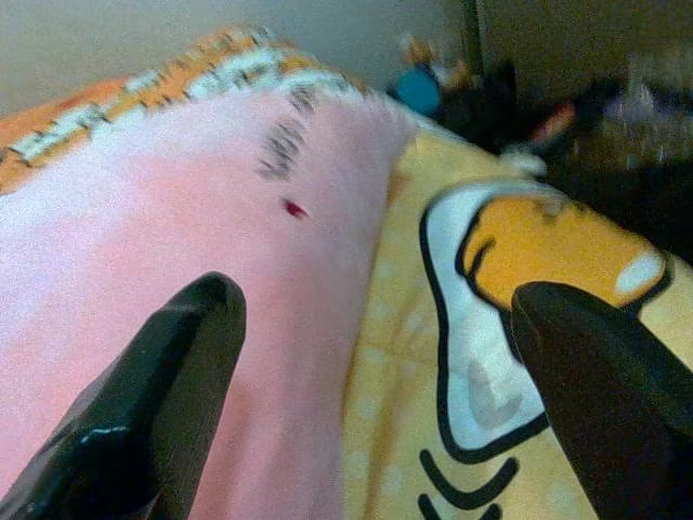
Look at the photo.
**Is the spot at pixel column 212, row 296 in excess of 4 centimetres from the lens? Reply YES or NO.**
YES.

**Is the spot at pixel column 190, row 335 in excess of 10 centimetres from the lens? Reply YES or NO.**
NO.

**Is the spot at pixel column 429, row 47 in excess of 60 centimetres from the lens? Reply YES or NO.**
YES.

